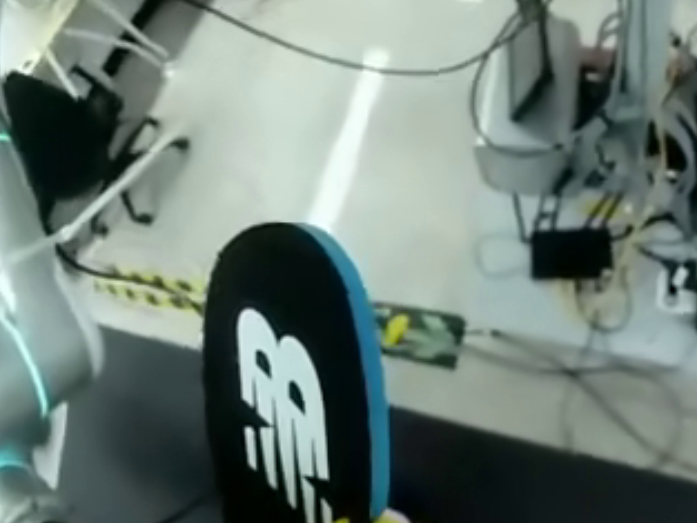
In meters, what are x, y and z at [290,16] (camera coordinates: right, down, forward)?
(-0.289, -1.227, 2.100)

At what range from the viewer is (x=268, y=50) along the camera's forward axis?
2.070 m

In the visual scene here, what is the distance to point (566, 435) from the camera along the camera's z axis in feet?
3.157

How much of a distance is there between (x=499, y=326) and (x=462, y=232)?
1.031ft

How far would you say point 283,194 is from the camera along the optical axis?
1662 mm

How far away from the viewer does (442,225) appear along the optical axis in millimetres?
1316

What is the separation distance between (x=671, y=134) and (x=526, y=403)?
0.722 metres

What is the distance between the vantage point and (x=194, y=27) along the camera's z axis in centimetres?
257.5

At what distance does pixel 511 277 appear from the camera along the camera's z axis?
3.554ft

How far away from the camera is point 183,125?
7.133 ft

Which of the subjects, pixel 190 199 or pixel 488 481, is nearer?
pixel 488 481

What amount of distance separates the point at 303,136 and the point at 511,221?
2.965 ft

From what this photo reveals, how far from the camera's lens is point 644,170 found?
36.44 inches

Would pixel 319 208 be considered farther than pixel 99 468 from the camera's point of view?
Yes

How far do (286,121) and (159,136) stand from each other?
33.04 inches

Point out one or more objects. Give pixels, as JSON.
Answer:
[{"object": "insole", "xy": [297, 397]}]

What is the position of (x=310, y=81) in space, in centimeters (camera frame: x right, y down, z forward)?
(-15.7, -74.5, 182.9)

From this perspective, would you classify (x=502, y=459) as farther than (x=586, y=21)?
No
